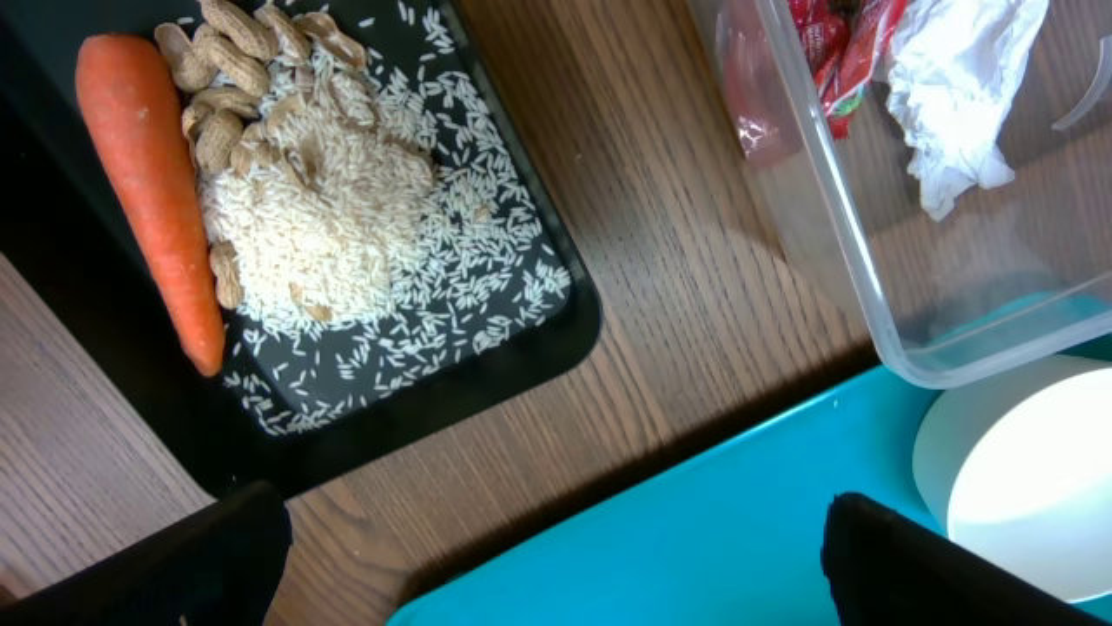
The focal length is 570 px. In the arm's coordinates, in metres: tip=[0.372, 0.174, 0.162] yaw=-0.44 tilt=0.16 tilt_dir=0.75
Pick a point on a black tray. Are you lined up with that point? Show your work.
Black tray: at (66, 242)
Going straight down, the gripper lands at: (535, 278)
Offset right in the image: about -0.188 m
Offset up in the image: about 0.019 m
Image right, in the arm's axes = (cos(yaw), sin(yaw)) = (cos(-0.44), sin(-0.44)) = (0.905, -0.426)
Image up, in the arm's axes = (-sin(yaw), cos(yaw)) = (0.426, 0.905)
Move = offset right * image right + offset up * image up = -0.188 * (0.905, -0.426) + 0.019 * (0.426, 0.905) = (-0.162, 0.097) m
New position = tip + move = (0.372, 0.174) + (-0.162, 0.097) = (0.210, 0.271) m
Distance to move = sqrt((-0.162)^2 + 0.097^2) = 0.189 m
Lined up (within 0.02 m)? 0.189 >= 0.02, so no
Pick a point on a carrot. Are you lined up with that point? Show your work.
Carrot: at (129, 103)
Going straight down, the gripper lands at: (535, 278)
Offset right in the image: about -0.144 m
Offset up in the image: about 0.071 m
Image right, in the arm's axes = (cos(yaw), sin(yaw)) = (cos(-0.44), sin(-0.44)) = (0.905, -0.426)
Image up, in the arm's axes = (-sin(yaw), cos(yaw)) = (0.426, 0.905)
Move = offset right * image right + offset up * image up = -0.144 * (0.905, -0.426) + 0.071 * (0.426, 0.905) = (-0.100, 0.126) m
New position = tip + move = (0.372, 0.174) + (-0.100, 0.126) = (0.272, 0.300) m
Distance to move = sqrt((-0.100)^2 + 0.126^2) = 0.161 m
Lined up (within 0.02 m)? 0.161 >= 0.02, so no
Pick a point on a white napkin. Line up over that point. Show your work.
White napkin: at (963, 40)
Going straight down, the gripper lands at: (535, 278)
Offset right in the image: about 0.155 m
Offset up in the image: about 0.095 m
Image right, in the arm's axes = (cos(yaw), sin(yaw)) = (cos(-0.44), sin(-0.44)) = (0.905, -0.426)
Image up, in the arm's axes = (-sin(yaw), cos(yaw)) = (0.426, 0.905)
Move = offset right * image right + offset up * image up = 0.155 * (0.905, -0.426) + 0.095 * (0.426, 0.905) = (0.181, 0.020) m
New position = tip + move = (0.372, 0.174) + (0.181, 0.020) = (0.553, 0.194) m
Distance to move = sqrt(0.181^2 + 0.020^2) = 0.182 m
Lined up before moving (within 0.02 m)? 0.182 >= 0.02, so no
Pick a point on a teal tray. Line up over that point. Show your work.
Teal tray: at (692, 553)
Going straight down, the gripper lands at: (535, 278)
Offset right in the image: about 0.084 m
Offset up in the image: about -0.154 m
Image right, in the arm's axes = (cos(yaw), sin(yaw)) = (cos(-0.44), sin(-0.44)) = (0.905, -0.426)
Image up, in the arm's axes = (-sin(yaw), cos(yaw)) = (0.426, 0.905)
Move = offset right * image right + offset up * image up = 0.084 * (0.905, -0.426) + (-0.154) * (0.426, 0.905) = (0.010, -0.175) m
New position = tip + move = (0.372, 0.174) + (0.010, -0.175) = (0.382, -0.001) m
Distance to move = sqrt(0.010^2 + (-0.175)^2) = 0.175 m
Lined up before moving (within 0.02 m)? 0.175 >= 0.02, so no
